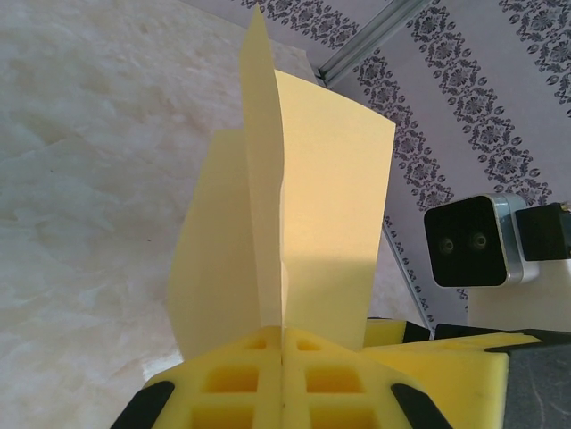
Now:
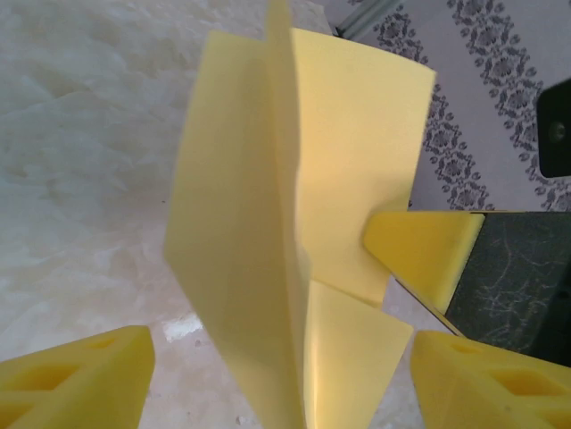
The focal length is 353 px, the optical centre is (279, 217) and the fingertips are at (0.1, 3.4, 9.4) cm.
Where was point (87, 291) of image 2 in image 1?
[72, 330]
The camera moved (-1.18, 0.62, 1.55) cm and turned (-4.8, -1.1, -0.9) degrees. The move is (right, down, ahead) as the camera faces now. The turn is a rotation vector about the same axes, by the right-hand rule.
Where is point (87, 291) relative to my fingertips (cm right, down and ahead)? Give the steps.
Match in image 1: (72, 330)
Lens distortion: small
Corrected for the turn = (72, 330) rotated by (4.8, 1.1, 0.9) degrees = (84, 294)
Disparity in x = 84 − 87 = -3 px, too small to triangulate
Estimated depth ≈ 24.9 cm
Right of the camera ≈ -13.7 cm
Down from the camera ≈ 5.3 cm
From the fingertips = (right, down, depth) − fingertips = (-13.7, 5.3, 24.9) − (0.1, 3.4, 9.4) = (-13.8, 1.9, 15.5) cm
If I closed now, would that point be between the fingertips? no
